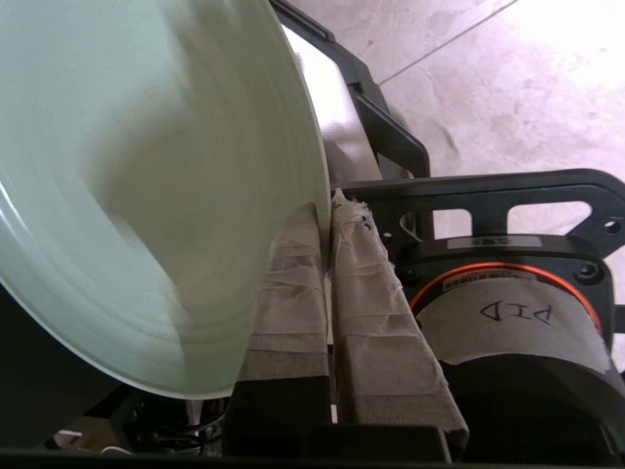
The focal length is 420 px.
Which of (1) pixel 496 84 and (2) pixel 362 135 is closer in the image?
(2) pixel 362 135

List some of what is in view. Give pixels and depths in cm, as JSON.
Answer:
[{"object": "pale tiled floor", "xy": [555, 84], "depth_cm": 57.5}, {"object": "plate", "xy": [86, 183], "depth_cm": 20.0}]

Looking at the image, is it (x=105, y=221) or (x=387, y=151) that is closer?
(x=105, y=221)

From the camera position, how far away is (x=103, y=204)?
0.204 metres

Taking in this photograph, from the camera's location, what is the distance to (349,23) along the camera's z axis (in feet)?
1.966

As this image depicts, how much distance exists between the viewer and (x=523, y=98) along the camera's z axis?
0.593 meters

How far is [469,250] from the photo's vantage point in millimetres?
220

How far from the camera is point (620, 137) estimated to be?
58.6cm

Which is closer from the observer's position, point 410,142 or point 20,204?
point 20,204

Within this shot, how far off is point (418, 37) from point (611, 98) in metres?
0.265

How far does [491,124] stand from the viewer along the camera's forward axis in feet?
2.031

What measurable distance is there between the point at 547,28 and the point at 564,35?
0.075ft

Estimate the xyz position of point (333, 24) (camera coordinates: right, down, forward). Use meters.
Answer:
(0.030, -0.306, 0.606)

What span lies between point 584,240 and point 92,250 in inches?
10.02

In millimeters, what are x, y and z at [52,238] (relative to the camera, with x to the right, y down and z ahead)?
(-132, 2, 203)

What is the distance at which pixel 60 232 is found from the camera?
20.4cm

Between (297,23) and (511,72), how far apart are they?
0.331m

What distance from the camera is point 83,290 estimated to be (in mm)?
208
